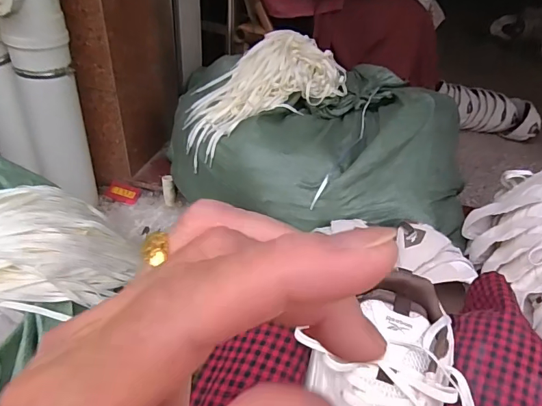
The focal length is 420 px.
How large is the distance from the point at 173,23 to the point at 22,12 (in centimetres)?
38.6

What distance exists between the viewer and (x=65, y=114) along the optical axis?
0.950 m

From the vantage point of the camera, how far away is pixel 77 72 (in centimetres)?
97.7

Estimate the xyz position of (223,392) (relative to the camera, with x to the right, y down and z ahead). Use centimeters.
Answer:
(-4.2, 16.9, 36.8)

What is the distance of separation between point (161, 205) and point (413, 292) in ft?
2.640

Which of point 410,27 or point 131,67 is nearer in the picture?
point 131,67

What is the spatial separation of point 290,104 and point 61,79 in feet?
1.586

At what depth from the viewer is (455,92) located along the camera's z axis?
1.456 meters

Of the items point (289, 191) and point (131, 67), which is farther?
point (131, 67)

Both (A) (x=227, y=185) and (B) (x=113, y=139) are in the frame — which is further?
(B) (x=113, y=139)

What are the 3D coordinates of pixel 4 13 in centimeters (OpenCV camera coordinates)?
(-47.1, -33.5, 78.2)

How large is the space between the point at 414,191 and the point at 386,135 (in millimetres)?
125

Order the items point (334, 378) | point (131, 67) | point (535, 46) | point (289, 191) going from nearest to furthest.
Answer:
point (334, 378)
point (289, 191)
point (131, 67)
point (535, 46)

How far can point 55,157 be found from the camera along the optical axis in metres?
0.996

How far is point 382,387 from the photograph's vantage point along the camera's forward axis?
34.7 centimetres

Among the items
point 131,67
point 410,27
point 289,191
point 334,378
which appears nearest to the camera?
point 334,378

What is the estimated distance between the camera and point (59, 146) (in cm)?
98.3

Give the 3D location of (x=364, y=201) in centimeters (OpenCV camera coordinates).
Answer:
(18.4, -0.2, 82.1)

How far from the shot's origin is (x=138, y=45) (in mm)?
1026

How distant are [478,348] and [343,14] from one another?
109.3 centimetres

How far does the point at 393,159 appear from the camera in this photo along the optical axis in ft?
2.785

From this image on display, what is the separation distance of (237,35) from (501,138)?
96.7 centimetres

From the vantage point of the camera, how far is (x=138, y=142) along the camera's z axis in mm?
1120
